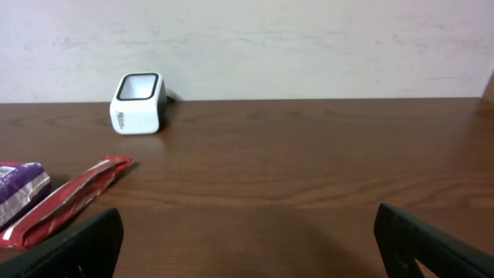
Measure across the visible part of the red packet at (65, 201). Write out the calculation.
True span ≈ 3.7 cm
Edge pixels: (56, 190), (75, 214)
Span in pixels = √((75 - 56)² + (214 - 190)²) = 31 px
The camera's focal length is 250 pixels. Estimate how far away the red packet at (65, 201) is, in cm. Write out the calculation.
Distance from the camera = focal length × true span / span in pixels = 250 × 3.7 / 31 = 29.8 cm
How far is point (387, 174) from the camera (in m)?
0.360
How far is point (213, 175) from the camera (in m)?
0.372
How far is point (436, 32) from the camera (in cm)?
52.1
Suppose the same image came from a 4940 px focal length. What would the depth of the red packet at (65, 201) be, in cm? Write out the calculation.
Distance from the camera = focal length × true span / span in pixels = 4940 × 3.7 / 31 = 589.6 cm
